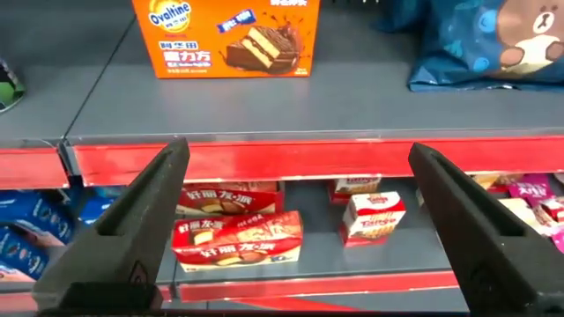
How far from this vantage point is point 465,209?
0.085m

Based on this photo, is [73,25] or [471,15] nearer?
[471,15]

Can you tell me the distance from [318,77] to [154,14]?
17.5 cm

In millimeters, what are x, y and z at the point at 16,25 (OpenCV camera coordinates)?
(-359, -179, 390)

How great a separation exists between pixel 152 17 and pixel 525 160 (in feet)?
1.285

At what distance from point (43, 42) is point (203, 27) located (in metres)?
0.246

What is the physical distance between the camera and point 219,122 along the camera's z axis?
0.273 m

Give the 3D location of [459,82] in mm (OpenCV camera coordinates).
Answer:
(197, -83, 315)

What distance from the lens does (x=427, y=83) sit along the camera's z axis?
0.314 m

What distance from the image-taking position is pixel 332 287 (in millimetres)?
577

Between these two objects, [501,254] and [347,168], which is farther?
[347,168]

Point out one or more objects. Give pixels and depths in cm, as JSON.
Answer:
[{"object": "orange box", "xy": [224, 40], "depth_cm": 28.7}]

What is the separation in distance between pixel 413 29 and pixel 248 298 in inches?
21.85

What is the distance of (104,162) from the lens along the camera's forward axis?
26.1 centimetres

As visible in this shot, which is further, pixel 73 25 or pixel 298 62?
pixel 73 25

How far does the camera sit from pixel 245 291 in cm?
57.0

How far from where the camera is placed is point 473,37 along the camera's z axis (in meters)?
0.281

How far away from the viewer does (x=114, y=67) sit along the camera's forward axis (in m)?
0.332
